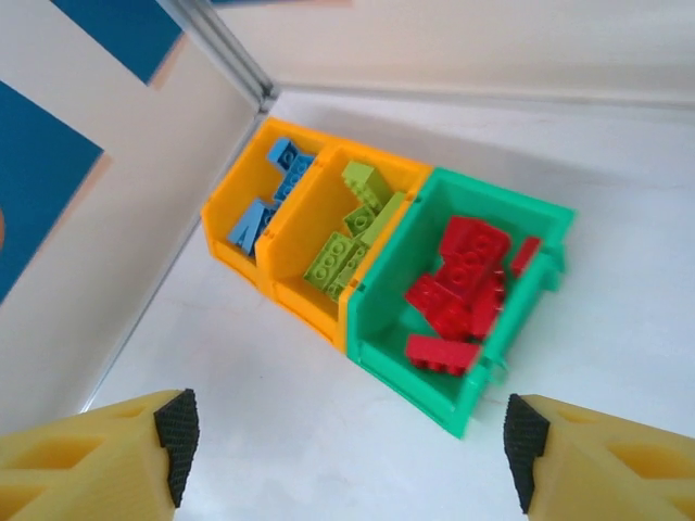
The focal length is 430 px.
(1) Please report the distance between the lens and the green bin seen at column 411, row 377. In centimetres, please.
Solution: 33.8 cm
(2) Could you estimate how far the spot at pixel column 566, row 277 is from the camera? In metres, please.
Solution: 0.358 m
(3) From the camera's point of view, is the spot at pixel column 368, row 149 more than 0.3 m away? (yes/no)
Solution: yes
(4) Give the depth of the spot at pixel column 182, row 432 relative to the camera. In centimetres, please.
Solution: 8.8 cm
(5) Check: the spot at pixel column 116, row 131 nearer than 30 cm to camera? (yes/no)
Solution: no
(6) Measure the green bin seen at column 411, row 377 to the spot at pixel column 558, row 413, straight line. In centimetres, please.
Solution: 26.6 cm
